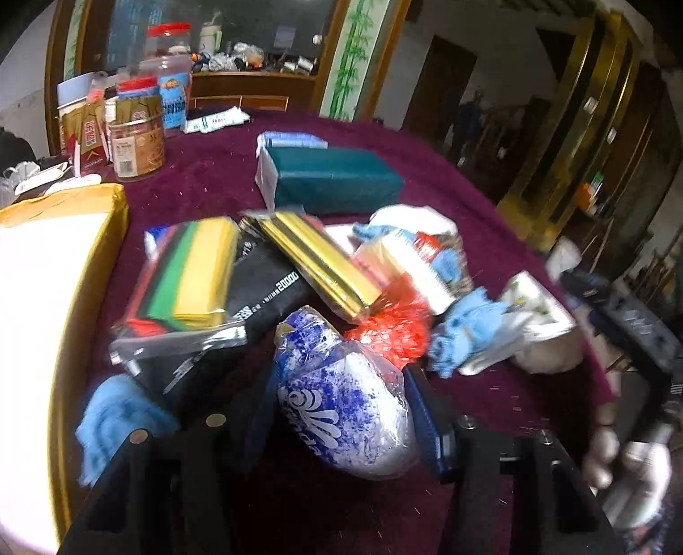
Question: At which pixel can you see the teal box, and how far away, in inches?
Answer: (331,177), 10 inches

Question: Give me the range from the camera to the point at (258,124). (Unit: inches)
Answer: 20

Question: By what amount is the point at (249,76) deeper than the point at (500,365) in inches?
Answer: 26

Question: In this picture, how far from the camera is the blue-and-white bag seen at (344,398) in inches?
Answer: 4

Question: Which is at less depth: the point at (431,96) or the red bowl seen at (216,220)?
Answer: Red bowl not found.

